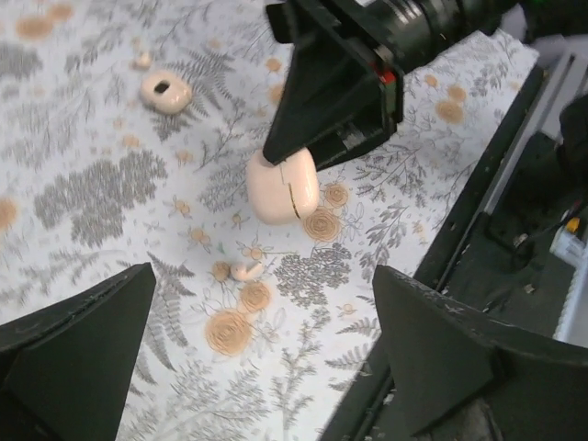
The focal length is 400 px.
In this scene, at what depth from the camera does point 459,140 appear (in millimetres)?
519

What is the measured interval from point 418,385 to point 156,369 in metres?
0.271

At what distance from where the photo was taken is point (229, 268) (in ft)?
1.226

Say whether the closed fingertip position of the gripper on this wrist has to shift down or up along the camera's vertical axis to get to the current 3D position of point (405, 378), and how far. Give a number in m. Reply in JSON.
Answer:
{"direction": "down", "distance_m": 0.026}

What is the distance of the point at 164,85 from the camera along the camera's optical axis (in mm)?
429

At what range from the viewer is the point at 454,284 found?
0.420 m

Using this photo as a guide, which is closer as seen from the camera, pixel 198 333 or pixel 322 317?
pixel 198 333

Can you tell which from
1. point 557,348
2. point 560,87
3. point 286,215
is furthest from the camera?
point 560,87

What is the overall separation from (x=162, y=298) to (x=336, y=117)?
0.223 metres

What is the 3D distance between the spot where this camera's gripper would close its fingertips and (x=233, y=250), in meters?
0.239

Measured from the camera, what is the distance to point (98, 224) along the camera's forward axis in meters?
0.363

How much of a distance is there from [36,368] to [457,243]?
17.36 inches

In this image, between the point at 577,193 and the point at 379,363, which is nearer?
the point at 379,363

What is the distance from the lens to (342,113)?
0.778 feet

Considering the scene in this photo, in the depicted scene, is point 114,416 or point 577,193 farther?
point 577,193

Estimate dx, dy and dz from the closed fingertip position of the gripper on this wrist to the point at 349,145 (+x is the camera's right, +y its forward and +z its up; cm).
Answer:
(4.9, 12.2, 7.1)

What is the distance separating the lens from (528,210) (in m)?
0.472

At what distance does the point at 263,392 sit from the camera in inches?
13.07

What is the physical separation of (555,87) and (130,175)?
614mm

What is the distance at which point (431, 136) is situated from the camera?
20.09 inches

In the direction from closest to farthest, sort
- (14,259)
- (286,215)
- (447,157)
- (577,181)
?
(286,215) < (14,259) < (577,181) < (447,157)

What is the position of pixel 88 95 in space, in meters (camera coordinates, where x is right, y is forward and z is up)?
(-0.229, 0.424, 0.140)

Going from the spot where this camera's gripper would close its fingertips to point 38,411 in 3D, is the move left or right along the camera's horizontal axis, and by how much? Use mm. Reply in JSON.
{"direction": "left", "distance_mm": 36}

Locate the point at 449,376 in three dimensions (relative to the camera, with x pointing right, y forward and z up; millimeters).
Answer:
(35, 90, -35)

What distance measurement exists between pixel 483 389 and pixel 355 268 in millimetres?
328

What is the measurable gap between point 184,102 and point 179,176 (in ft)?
0.292

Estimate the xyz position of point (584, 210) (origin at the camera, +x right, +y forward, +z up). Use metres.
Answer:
(0.358, 0.509, 0.012)
